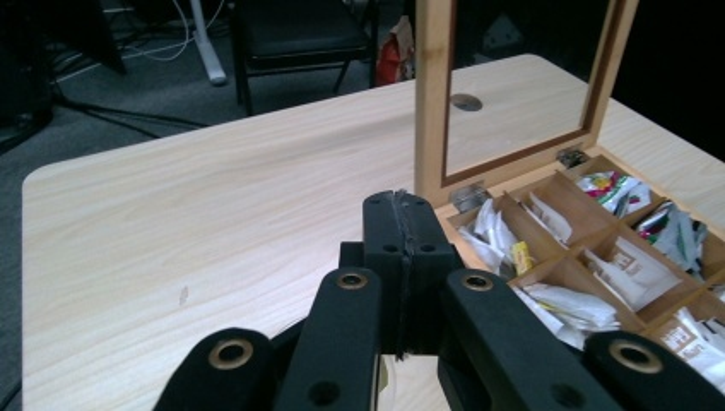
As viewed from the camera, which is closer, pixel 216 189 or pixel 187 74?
pixel 216 189

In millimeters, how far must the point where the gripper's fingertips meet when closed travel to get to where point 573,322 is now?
201

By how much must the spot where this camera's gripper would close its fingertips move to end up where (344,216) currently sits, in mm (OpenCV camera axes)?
(-28, 4, 272)

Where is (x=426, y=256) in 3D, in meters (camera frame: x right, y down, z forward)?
(0.014, 0.011, 0.083)

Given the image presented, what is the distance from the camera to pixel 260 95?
5.467 ft

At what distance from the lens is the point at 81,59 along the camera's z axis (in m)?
1.690

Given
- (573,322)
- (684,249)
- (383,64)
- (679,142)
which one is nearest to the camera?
(573,322)

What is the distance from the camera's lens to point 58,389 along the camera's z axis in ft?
0.839

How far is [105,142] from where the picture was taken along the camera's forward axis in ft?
4.453

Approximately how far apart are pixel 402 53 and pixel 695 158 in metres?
1.298

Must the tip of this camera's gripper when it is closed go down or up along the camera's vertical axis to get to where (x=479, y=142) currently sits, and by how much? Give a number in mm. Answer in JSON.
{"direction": "up", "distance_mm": 61}

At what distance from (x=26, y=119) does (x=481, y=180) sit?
1.714 meters

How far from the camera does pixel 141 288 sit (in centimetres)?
31.1

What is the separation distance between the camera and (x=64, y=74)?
1.611 meters

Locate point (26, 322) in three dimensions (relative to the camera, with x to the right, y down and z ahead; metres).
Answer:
(-0.259, 0.090, 0.284)

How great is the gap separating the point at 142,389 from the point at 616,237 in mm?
385

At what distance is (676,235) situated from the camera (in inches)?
11.98

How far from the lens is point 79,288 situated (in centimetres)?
30.6

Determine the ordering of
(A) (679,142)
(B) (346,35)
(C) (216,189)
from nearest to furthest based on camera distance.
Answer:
(C) (216,189), (A) (679,142), (B) (346,35)

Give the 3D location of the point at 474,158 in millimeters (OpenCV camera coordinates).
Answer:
(96, -41, 320)

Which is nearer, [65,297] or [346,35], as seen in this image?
[65,297]

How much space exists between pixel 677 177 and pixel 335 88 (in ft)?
4.691

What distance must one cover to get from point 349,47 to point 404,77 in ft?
2.133

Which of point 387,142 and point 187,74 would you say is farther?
point 187,74

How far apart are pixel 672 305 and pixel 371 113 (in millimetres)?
385

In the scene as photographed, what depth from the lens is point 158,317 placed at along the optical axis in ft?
0.971

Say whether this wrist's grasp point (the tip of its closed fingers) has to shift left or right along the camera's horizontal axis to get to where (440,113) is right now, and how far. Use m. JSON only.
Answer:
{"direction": "right", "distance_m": 0.046}
